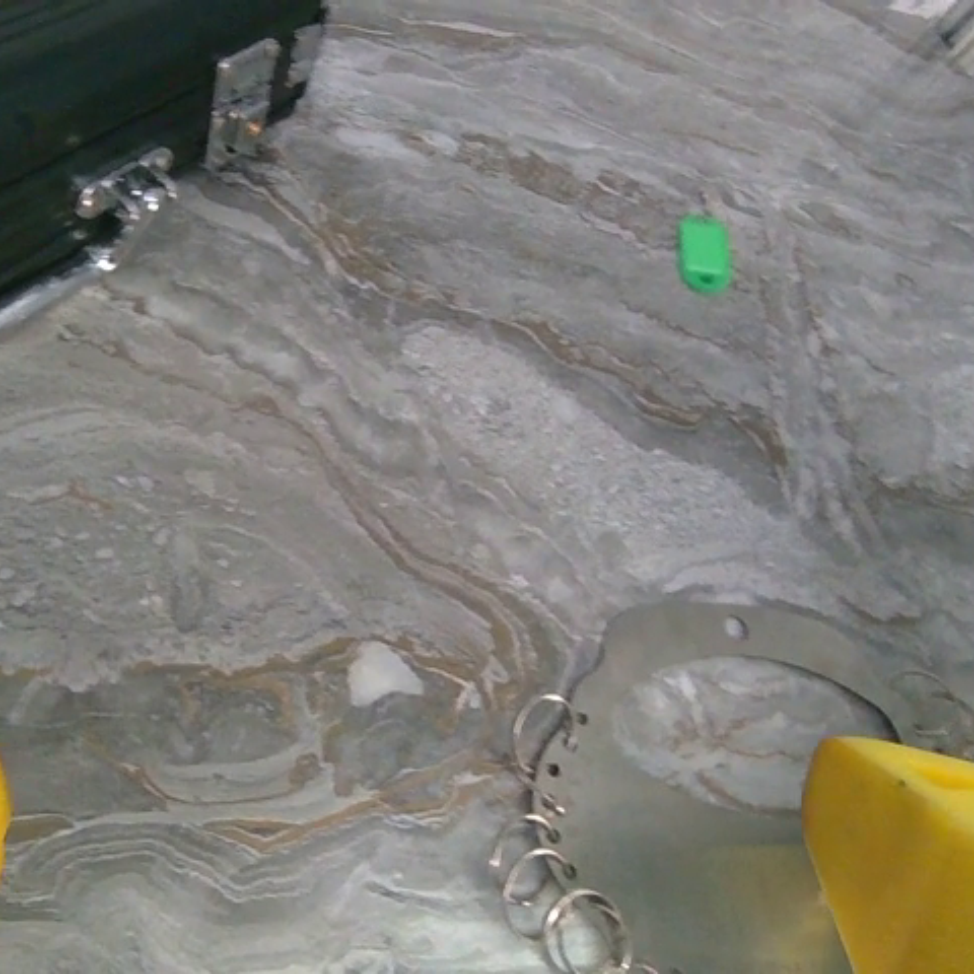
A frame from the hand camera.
Robot, how far up or down in your own frame do you need to shift to line up with the chrome latch seen at (242, 92)?
(1) 8 centimeters up
(2) 8 centimeters down
Answer: 1
distance camera the chrome latch seen at (242, 92)
(1) 38 centimeters
(2) 25 centimeters
(3) 57 centimeters
(4) 87 centimeters
Answer: 2
Are my finger tips less than 45 centimeters off from the green key?
(1) Yes
(2) No
Answer: 1
Which way to the chrome latch seen at (242, 92) from the tool tip, left or right?
(1) left
(2) right
Answer: 1
